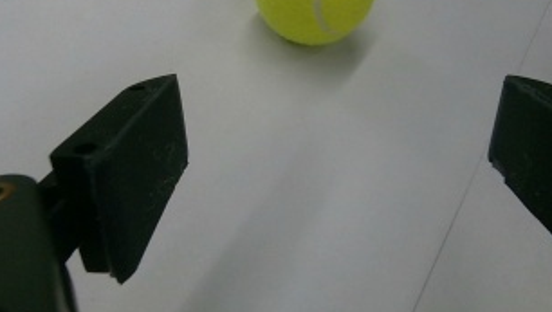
Which one is closer to the lens, the point at 455,13 or the point at 156,199, in this image?
the point at 156,199
From the point at 161,9, how far is the point at 455,13?
19.7 cm
What's the straight distance from the point at 197,161 over to the point at 11,15?
13.0 cm
From where this photo was taken, how far away is the point at 197,161?
17.9 cm
How much more distant from the viewpoint is the point at 11,15 than the point at 94,229?
13.5 cm
